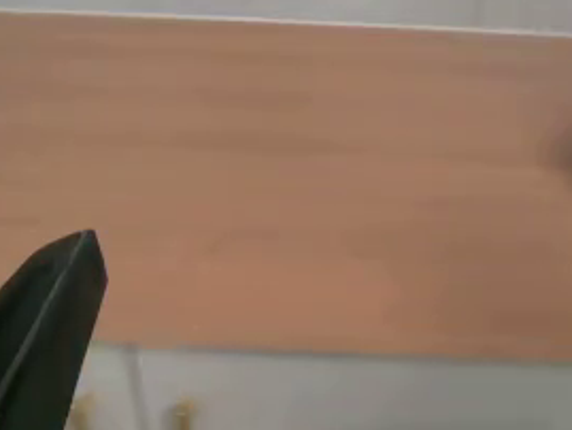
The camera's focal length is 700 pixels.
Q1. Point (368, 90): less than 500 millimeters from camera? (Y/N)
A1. N

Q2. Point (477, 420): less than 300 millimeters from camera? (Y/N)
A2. N

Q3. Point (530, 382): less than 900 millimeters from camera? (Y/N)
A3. Y

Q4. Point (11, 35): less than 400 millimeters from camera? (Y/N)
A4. N

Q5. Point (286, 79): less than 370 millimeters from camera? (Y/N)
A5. N

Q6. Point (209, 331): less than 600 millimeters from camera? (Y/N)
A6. Y

